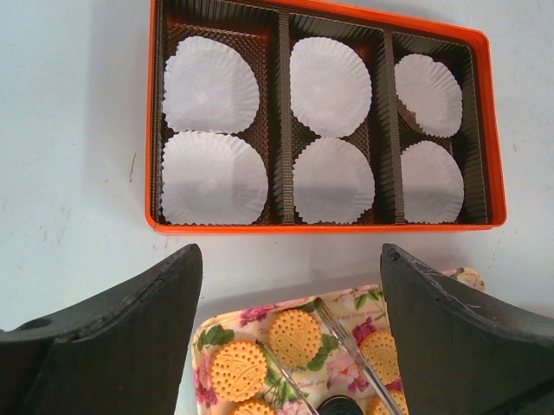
**Is the orange box at pixel (273,22) within 40 centimetres of the gripper fingertips along a straight line?
a: Yes
b: No**
a

**Which way along the left-right axis of the frame is the hand from the golden cookie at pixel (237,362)?
a: left
b: right**
b

**Direction in the image for moving the orange box at pixel (273,22) to the golden cookie? Select up or down.
a: up
b: down**
b

